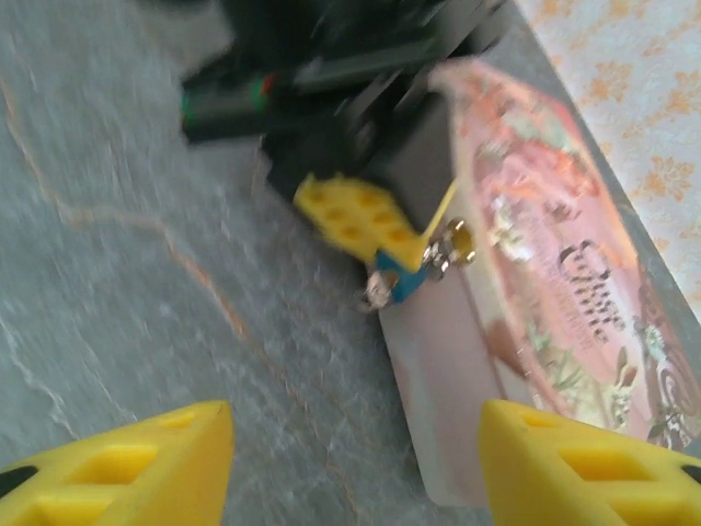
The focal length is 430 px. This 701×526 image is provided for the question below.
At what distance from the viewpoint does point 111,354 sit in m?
0.197

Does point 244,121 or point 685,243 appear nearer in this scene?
point 244,121

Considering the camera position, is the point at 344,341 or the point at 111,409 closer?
the point at 111,409

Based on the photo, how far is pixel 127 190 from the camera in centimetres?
23.0

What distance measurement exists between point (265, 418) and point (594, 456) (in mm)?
177

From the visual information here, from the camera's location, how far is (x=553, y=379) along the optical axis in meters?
0.190

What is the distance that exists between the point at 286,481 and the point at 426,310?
0.110 metres

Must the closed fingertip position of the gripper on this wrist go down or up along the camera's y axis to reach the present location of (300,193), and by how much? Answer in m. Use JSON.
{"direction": "up", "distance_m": 0.059}

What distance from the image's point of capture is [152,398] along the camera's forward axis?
7.78 inches

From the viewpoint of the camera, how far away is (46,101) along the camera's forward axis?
22.8 centimetres

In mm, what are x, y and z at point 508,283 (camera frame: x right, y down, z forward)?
(73, 11, 202)

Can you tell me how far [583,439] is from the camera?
0.236 ft

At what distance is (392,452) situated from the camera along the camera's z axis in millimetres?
244

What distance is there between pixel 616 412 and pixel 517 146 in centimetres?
15.7

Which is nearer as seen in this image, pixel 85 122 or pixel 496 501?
pixel 496 501

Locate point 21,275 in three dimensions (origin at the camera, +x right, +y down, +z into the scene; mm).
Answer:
(-151, 7, 192)

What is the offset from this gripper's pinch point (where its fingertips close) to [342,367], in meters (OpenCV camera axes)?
(-0.008, 0.028, 0.157)

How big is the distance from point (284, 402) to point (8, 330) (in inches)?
5.04

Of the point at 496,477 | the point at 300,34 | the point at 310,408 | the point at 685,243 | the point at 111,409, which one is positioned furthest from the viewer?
the point at 685,243

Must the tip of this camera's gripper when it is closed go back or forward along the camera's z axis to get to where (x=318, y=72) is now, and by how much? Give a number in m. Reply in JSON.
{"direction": "forward", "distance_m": 0.022}

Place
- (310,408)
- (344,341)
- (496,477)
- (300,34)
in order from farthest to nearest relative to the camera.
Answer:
(344,341) > (310,408) > (300,34) > (496,477)

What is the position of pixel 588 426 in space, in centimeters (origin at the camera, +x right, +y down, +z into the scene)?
(4.2, 3.0, 7.7)

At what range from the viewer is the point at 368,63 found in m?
0.106

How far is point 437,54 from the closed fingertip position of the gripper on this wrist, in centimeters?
8.5

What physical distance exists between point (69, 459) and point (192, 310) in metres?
0.160

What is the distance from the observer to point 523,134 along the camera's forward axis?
27.3 cm

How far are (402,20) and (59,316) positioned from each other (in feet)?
0.625
